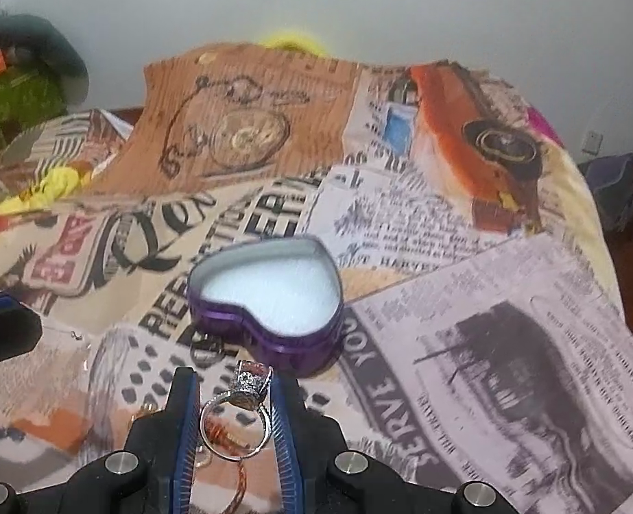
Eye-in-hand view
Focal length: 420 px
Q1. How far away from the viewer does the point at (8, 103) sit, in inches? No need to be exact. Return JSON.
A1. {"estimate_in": 48}

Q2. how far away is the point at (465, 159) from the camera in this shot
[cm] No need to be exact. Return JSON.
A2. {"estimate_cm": 64}

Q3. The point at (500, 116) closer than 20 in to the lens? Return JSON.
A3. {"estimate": false}

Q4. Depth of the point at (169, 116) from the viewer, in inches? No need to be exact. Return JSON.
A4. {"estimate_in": 27}

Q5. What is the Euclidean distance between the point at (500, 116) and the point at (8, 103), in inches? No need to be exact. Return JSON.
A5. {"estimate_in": 64}

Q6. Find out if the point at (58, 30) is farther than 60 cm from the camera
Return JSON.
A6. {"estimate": true}

